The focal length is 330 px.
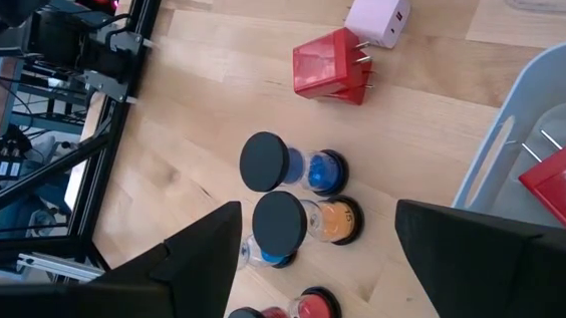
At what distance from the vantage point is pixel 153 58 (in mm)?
585

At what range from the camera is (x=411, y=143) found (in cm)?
27.4

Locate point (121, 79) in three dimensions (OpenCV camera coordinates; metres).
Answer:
(-0.292, -0.144, 0.598)

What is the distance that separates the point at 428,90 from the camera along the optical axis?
10.68 inches

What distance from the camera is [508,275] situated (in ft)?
0.196

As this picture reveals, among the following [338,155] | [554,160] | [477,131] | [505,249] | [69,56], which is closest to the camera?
[505,249]

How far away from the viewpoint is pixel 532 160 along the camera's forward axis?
0.718 feet

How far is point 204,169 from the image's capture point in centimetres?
45.2

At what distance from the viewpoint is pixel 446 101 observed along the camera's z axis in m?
0.261

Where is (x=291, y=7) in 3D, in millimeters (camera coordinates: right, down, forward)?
(10, -180, 386)

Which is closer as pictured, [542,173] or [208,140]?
[542,173]

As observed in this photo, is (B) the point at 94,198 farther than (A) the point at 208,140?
Yes

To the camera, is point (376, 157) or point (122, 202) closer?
point (376, 157)

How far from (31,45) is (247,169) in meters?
0.444

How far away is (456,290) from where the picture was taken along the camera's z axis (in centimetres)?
7.6

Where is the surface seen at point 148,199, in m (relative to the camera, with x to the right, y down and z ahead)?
(-0.220, 0.066, 0.537)

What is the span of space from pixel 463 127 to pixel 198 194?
33.7cm

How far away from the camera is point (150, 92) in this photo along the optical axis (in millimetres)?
576

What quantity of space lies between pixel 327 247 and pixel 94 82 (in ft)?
1.895

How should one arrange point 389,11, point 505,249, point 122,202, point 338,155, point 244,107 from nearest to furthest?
1. point 505,249
2. point 389,11
3. point 338,155
4. point 244,107
5. point 122,202

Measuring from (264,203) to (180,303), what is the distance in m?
0.179

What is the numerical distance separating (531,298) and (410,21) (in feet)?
0.940

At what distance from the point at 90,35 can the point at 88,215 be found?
0.334 m
